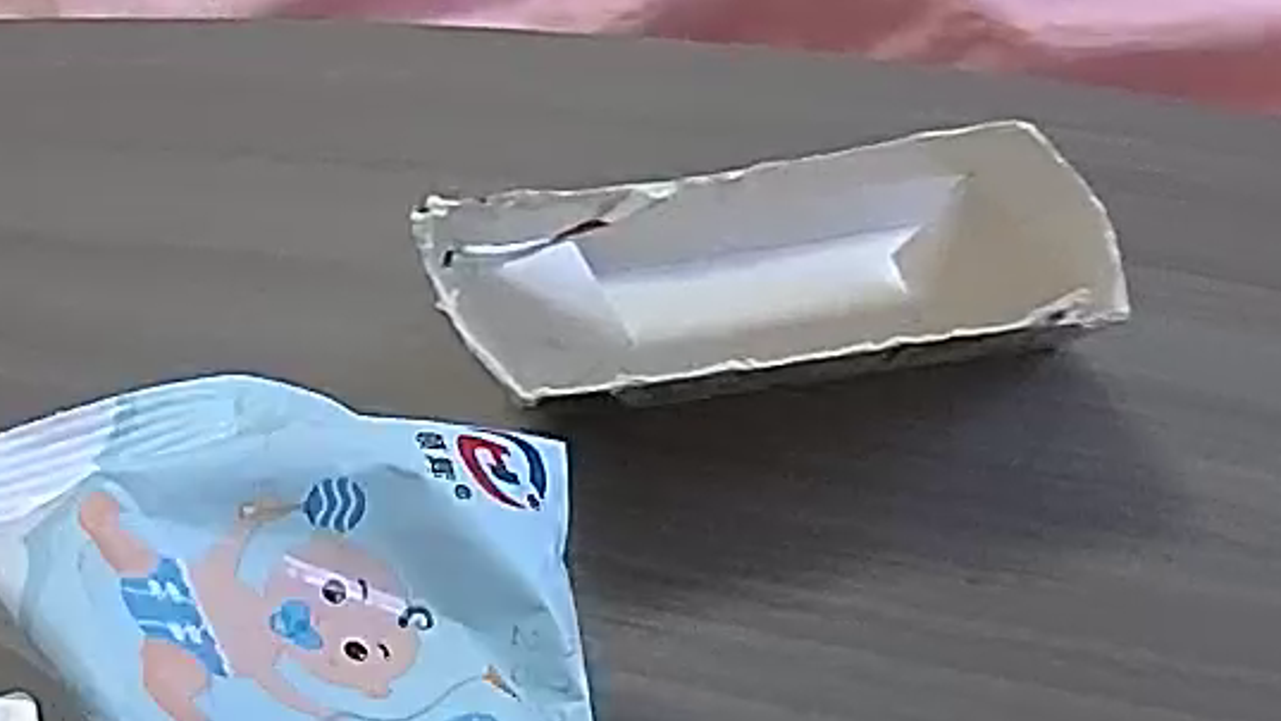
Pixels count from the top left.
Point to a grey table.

x=1062, y=681

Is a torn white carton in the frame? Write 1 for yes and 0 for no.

1

